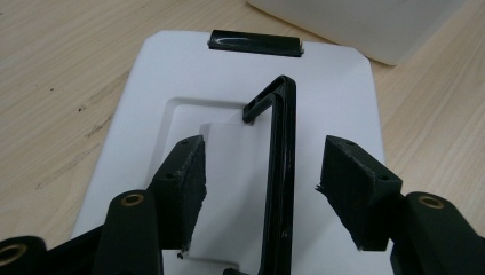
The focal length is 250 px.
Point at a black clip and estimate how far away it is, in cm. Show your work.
Location: (255, 44)
Endpoints: (210, 39), (301, 47)
Size in pixels = sqrt((301 - 210)^2 + (47 - 39)^2) = 91 px
True size ≈ 6.8 cm
Distance = focal length * true size / size in pixels = 250 * 6.8 / 91 = 18.7 cm
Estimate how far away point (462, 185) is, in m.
0.173
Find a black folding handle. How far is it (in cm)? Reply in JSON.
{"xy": [279, 172], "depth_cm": 10.5}
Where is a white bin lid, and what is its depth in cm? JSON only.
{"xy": [172, 73], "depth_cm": 17.7}
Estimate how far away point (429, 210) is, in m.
0.064
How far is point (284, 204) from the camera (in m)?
0.098
